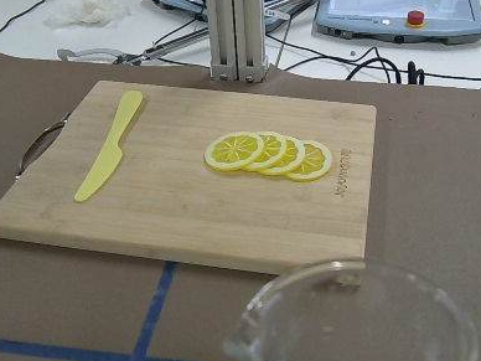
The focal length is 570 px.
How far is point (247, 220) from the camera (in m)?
0.501
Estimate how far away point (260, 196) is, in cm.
52.4
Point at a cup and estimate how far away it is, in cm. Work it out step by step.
Position in the image: (351, 343)
Edges: (225, 344), (476, 344)
Apparent size = 476 − 225 = 251 px
True size ≈ 18.3 cm
Distance from the camera = focal length × true size / apparent size = 570 × 18.3 / 251 = 41.6 cm
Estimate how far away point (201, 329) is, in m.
0.433
